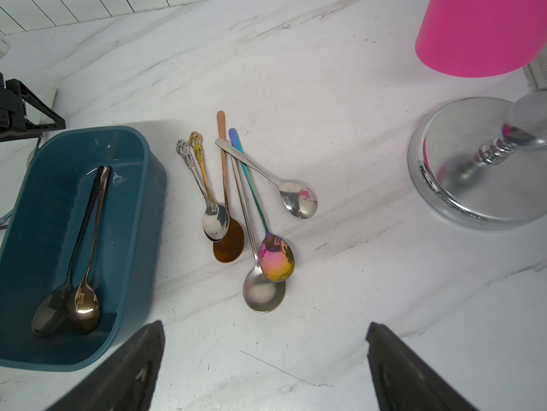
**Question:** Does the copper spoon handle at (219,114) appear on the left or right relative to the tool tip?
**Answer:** left

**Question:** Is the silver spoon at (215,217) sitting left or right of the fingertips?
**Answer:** left

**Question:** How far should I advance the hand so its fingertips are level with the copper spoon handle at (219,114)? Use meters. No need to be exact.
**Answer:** 0.30 m

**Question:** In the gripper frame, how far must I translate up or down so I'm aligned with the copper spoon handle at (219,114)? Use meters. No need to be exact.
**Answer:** up by 0.05 m

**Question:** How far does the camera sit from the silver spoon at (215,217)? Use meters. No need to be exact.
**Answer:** 0.28 m

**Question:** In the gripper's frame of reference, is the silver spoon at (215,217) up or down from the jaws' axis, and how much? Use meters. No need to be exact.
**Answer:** down by 0.05 m

